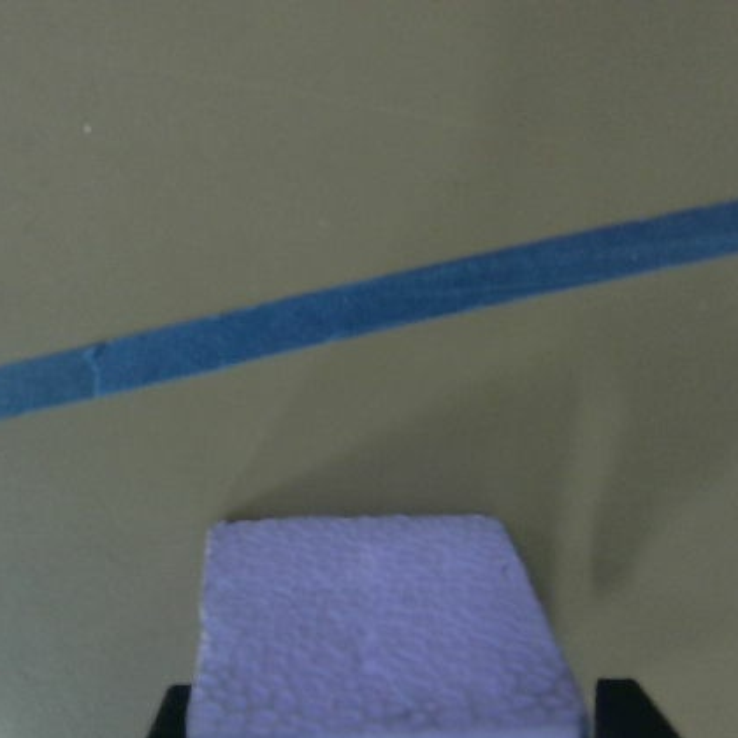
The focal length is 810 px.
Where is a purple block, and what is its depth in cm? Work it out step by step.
Pixel: (383, 659)
Opposite edges: (195, 679), (573, 679)
Apparent size = 573 - 195 = 378 px
True size ≈ 5.6 cm
Distance = focal length * true size / apparent size = 810 * 5.6 / 378 = 12.0 cm
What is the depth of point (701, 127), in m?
0.14
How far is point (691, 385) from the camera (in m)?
0.16
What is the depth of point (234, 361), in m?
0.15
